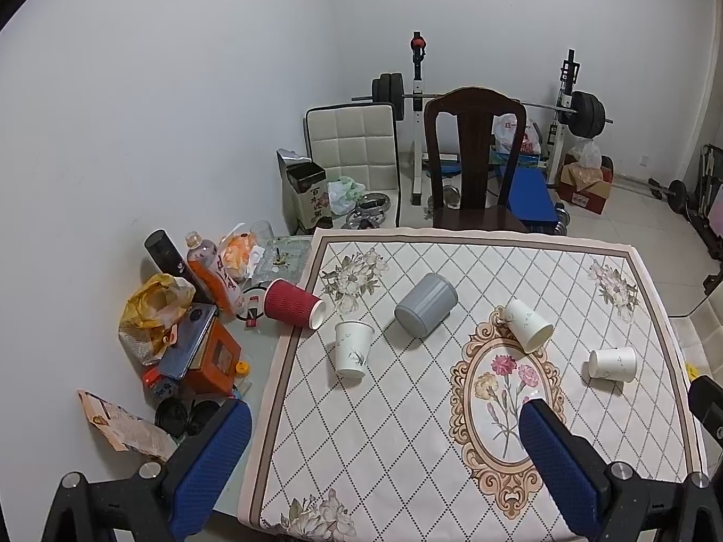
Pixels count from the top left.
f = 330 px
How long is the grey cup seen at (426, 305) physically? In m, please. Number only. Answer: 0.124
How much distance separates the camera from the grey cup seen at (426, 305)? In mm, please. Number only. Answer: 587
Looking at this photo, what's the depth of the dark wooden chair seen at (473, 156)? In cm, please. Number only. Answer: 121.9
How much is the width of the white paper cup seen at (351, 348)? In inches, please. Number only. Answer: 2.3
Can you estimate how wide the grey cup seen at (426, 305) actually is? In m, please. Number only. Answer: 0.083
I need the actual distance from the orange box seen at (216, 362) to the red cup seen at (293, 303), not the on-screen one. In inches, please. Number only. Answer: 7.5
